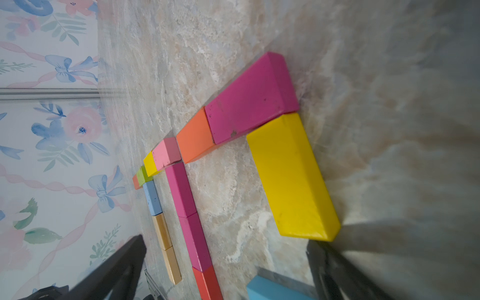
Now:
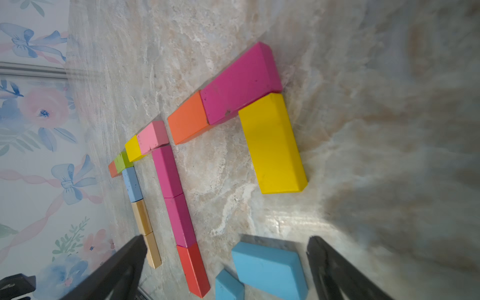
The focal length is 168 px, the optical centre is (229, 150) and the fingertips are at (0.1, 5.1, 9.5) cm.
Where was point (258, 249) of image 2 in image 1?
[278, 289]
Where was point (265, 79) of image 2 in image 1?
[276, 98]
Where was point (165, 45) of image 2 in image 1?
[172, 61]
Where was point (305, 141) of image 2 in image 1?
[331, 167]
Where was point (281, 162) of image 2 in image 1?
[301, 197]
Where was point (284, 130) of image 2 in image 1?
[302, 161]
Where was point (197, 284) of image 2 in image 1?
out of view
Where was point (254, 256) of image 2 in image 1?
[272, 298]
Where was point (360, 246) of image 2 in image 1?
out of view
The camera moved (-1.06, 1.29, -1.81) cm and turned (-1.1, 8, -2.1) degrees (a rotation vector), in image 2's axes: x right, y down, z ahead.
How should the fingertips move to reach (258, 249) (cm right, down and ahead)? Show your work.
Match in image 1: (278, 289)
Lens distortion: small
With the camera's turn undone = (278, 289) rotated by (1.1, -8, 2.1) degrees = (248, 281)
Shift in y = 281 - 249 = 32 px
Pixels from centre = 281 - 150 = 131 px
Depth = (focal length * move down - pixels from centre * move ahead) / shift = (168 * 1.29 - 131 * (-1.81)) / 32 = (216.72 - (-237.11)) / 32 = 453.83 / 32 = 14.2 cm
Right of the camera ≈ 2.4 cm
Down from the camera ≈ 7.8 cm
From the fingertips = (right, down, depth) - fingertips = (2.4, 7.8, 14.2) - (0.1, 5.1, 9.5) = (2.3, 2.7, 4.7) cm
Would closing now pinch that exact spot? no
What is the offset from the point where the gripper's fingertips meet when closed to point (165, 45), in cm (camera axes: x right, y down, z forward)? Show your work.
Match in image 1: (172, 61)
Lens distortion: small
With the camera's turn undone = (172, 61) rotated by (1.1, -8, 2.1) degrees = (147, 49)
Shift in x = 147 - 165 = -18 px
Pixels from centre = 147 - 229 = -82 px
Depth = (focal length * move right - pixels from centre * move ahead) / shift = (168 * (-1.06) - (-82) * (-1.81)) / (-18) = (-178.08 - 148.42) / (-18) = -326.5 / (-18) = 18.1 cm
Right of the camera ≈ -6.8 cm
Down from the camera ≈ -10.5 cm
From the fingertips = (right, down, depth) - fingertips = (-6.8, -10.5, 18.1) - (0.1, 5.1, 9.5) = (-6.9, -15.6, 8.6) cm
Would closing now pinch that exact spot? no
